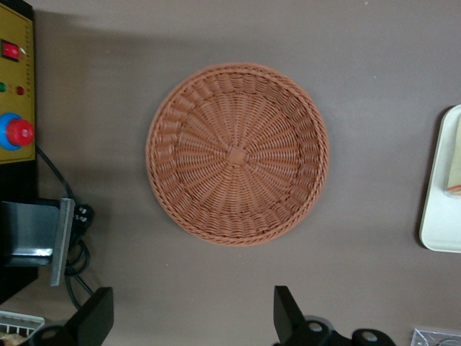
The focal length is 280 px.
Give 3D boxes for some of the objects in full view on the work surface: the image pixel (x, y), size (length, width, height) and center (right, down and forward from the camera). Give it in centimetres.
- brown wicker basket: [237, 154], [28.6, 28.4, 5.7], [1.3, -2.8, 47.6] cm

